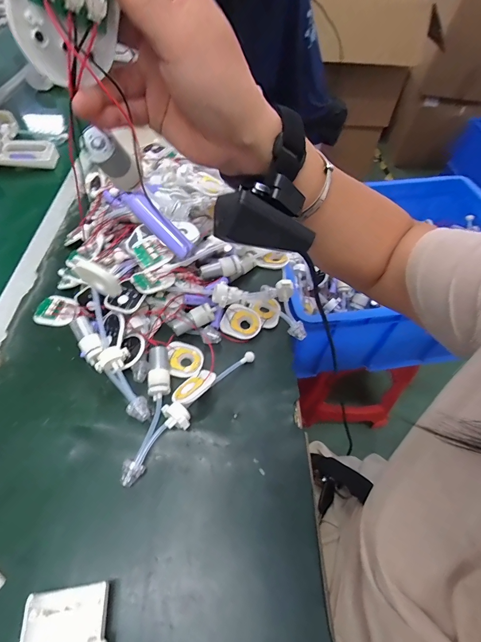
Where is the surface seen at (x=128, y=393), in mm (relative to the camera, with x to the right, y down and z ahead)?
(-136, 87, 385)

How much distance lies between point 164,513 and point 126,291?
27.7cm

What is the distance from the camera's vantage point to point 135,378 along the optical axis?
1.338 feet

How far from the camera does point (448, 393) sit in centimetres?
21.7

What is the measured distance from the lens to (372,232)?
28.5cm

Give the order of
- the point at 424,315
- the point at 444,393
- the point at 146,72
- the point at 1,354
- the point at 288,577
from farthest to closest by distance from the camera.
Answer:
the point at 1,354 > the point at 288,577 > the point at 424,315 > the point at 444,393 > the point at 146,72

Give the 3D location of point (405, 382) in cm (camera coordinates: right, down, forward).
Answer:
(54.2, 20.1, 103.9)

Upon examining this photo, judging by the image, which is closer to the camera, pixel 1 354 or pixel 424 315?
pixel 424 315

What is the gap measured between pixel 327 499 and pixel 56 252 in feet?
1.93

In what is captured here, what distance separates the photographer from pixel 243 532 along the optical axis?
0.33 metres

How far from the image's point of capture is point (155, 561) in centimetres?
30.7

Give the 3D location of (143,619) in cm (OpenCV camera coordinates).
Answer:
(-8.6, 26.5, 28.1)

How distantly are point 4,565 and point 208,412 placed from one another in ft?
0.78

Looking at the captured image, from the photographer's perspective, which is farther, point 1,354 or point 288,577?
point 1,354

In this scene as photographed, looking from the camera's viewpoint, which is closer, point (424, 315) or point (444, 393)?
point (444, 393)

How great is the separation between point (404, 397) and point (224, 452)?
1015 mm

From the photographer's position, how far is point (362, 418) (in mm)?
1064

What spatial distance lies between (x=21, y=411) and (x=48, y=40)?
14.75 inches

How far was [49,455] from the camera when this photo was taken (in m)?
0.36

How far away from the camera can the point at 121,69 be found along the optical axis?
0.19 m

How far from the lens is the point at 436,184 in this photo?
2.729 feet

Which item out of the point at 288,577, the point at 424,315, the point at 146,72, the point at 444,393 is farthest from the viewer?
the point at 288,577

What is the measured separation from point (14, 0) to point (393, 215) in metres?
0.29
